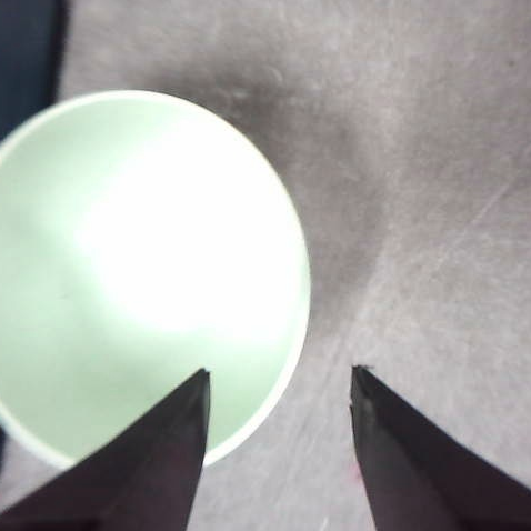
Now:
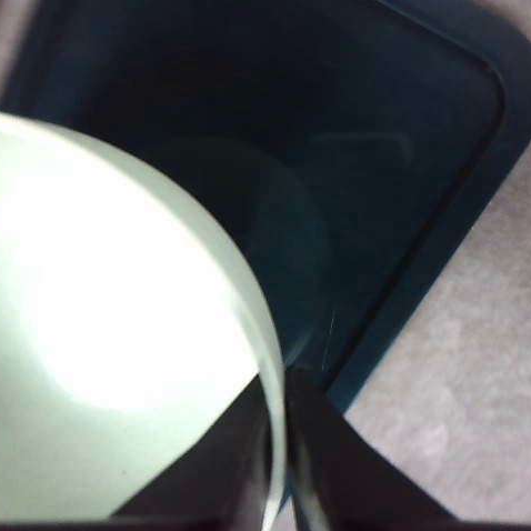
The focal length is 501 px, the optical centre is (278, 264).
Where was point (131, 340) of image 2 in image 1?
out of view
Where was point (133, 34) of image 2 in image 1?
out of view
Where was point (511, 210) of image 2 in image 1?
[75, 67]
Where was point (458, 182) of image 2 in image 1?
[32, 61]
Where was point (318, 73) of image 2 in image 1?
out of view
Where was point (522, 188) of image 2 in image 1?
[75, 51]
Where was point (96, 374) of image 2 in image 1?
out of view
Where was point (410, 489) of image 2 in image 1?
on the gripper
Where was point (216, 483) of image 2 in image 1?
on the gripper
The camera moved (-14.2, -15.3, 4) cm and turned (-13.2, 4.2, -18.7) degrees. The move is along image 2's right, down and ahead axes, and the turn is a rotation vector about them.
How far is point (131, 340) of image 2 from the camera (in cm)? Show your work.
In image 1: out of view, so can't triangulate
Estimated depth ≈ 15.8 cm
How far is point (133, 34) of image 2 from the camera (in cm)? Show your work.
In image 1: out of view, so can't triangulate
Estimated depth ≈ 16.5 cm
